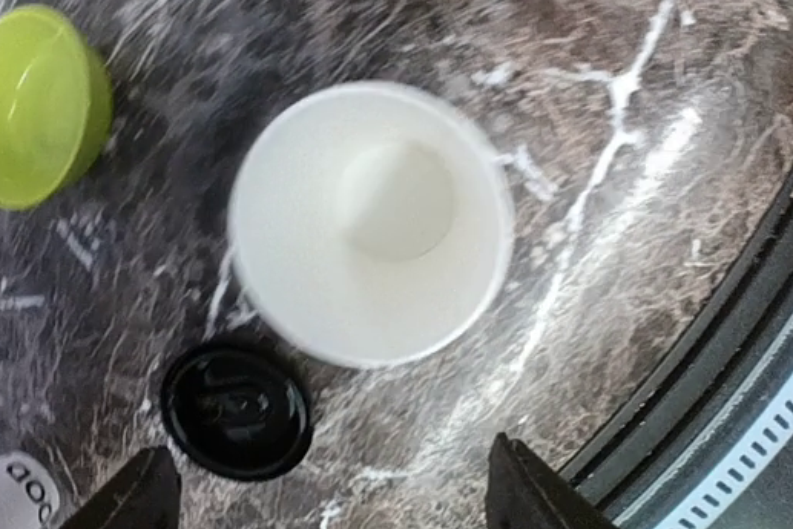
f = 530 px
Would a robot that believes the lid is further left than the cup in this view be mistaken? Answer in JSON.
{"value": "no"}
Suppose the picture is reflected across a vertical line. Would the cup then sit to the left or right of the lid? Answer in JSON.
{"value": "left"}
If objects were handed over in order from the top of the image to the bottom, which of the lid or the cup would be handed over first? Answer in JSON.
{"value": "the cup"}
If you moved straight from the lens to each object at the same pace, which trip, to the lid or the cup, would be quicker? Answer in JSON.
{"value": "the cup"}
Someone says the cup is nearer to the camera than the lid. Are they right? Answer in JSON.
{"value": "yes"}
Seen through the front of a slide of this image, which side holds the lime-green bowl at x=29, y=105, left or right? Answer in JSON.
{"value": "left"}
